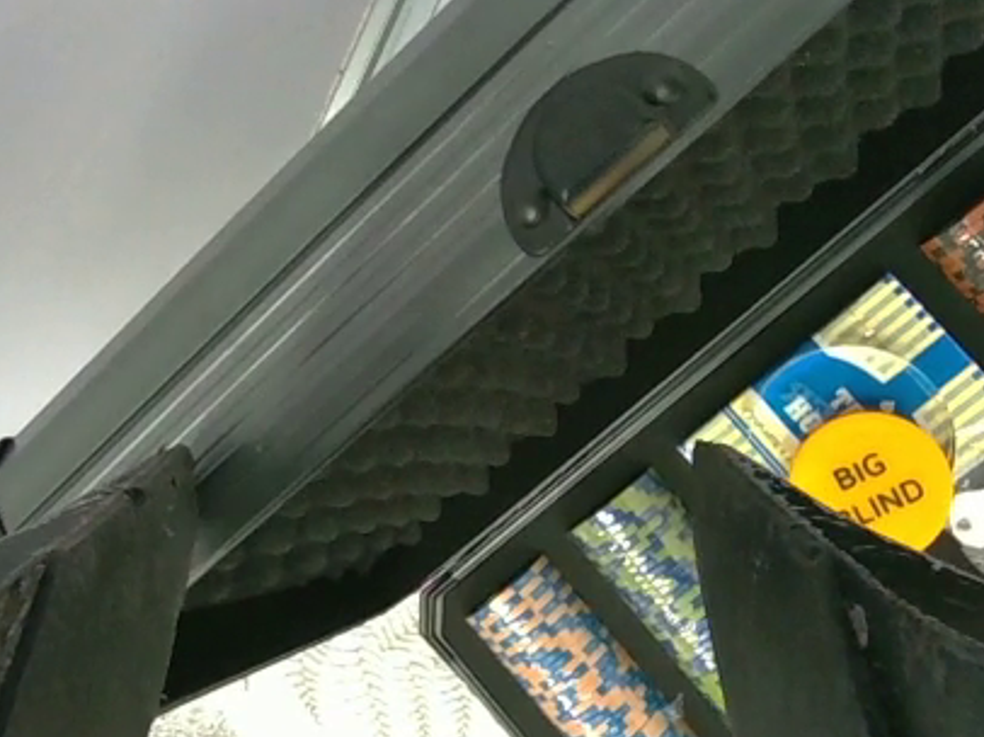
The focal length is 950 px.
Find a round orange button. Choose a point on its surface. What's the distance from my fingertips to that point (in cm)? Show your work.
Where the fingertips would meet: pixel (442, 470), depth: about 14.9 cm
Round orange button: pixel (868, 464), depth: about 29.8 cm
Ahead = object depth - fingertip depth = 29.8 - 14.9 = 14.9 cm
Right of the fingertips: about 13.2 cm
Down from the fingertips: about 1.8 cm
Distance = sqrt(ahead^2 + right^2 + down^2) = sqrt(14.9^2 + 13.2^2 + 1.8^2) = 20.0 cm
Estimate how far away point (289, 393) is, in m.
0.146
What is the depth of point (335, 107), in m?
0.419
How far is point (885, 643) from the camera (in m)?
0.079
